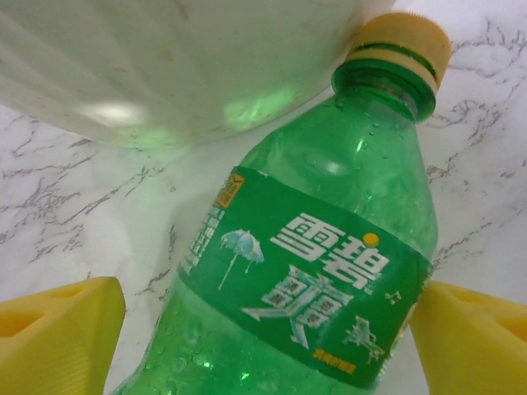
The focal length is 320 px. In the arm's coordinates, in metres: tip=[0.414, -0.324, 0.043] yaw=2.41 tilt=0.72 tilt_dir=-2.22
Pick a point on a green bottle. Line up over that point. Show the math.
Green bottle: pixel (313, 247)
Spot straight below the gripper: (265, 296)
Gap right in the image ≈ 0.013 m
Gap up in the image ≈ 0.013 m
Image right, in the arm's axes = (cos(yaw), sin(yaw)) = (cos(2.41), sin(2.41)) = (-0.744, 0.668)
Image up, in the arm's axes = (-sin(yaw), cos(yaw)) = (-0.668, -0.744)
Move = gap right × image right + gap up × image up = 0.013 × (-0.744, 0.668) + 0.013 × (-0.668, -0.744) = (-0.018, -0.001) m
Target = tip + move = (0.414, -0.324) + (-0.018, -0.001) = (0.396, -0.325) m
Distance to move = √((-0.018)² + (-0.001)²) = 0.018 m
Lined up already (within 0.02 m)? 0.018 < 0.02, so yes
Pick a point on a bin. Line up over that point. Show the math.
Bin: pixel (165, 66)
Spot straight below the gripper: (265, 296)
Gap right in the image ≈ -0.020 m
Gap up in the image ≈ 0.054 m
Image right, in the arm's axes = (cos(yaw), sin(yaw)) = (cos(2.41), sin(2.41)) = (-0.744, 0.668)
Image up, in the arm's axes = (-sin(yaw), cos(yaw)) = (-0.668, -0.744)
Move = gap right × image right + gap up × image up = -0.020 × (-0.744, 0.668) + 0.054 × (-0.668, -0.744) = (-0.021, -0.054) m
Target = tip + move = (0.414, -0.324) + (-0.021, -0.054) = (0.393, -0.378) m
Distance to move = √((-0.021)² + (-0.054)²) = 0.058 m
Lined up already (within 0.02 m)? 0.058 ≥ 0.02, so no
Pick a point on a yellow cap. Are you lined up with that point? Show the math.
Yellow cap: pixel (404, 45)
Spot straight below the gripper: (265, 296)
Gap right in the image ≈ 0.039 m
Gap up in the image ≈ 0.069 m
Image right, in the arm's axes = (cos(yaw), sin(yaw)) = (cos(2.41), sin(2.41)) = (-0.744, 0.668)
Image up, in the arm's axes = (-sin(yaw), cos(yaw)) = (-0.668, -0.744)
Move = gap right × image right + gap up × image up = 0.039 × (-0.744, 0.668) + 0.069 × (-0.668, -0.744) = (-0.075, -0.025) m
Target = tip + move = (0.414, -0.324) + (-0.075, -0.025) = (0.339, -0.349) m
Distance to move = √((-0.075)² + (-0.025)²) = 0.079 m
Lined up (within 0.02 m)? 0.079 ≥ 0.02, so no
